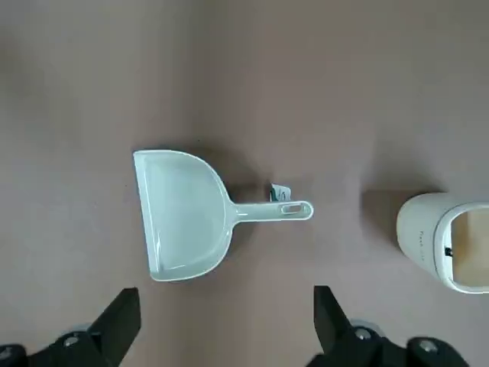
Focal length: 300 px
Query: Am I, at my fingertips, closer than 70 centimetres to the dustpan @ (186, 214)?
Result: Yes
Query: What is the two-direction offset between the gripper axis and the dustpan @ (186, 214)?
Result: Left 9.9 centimetres, down 4.3 centimetres
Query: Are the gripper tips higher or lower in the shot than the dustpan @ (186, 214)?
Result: Lower
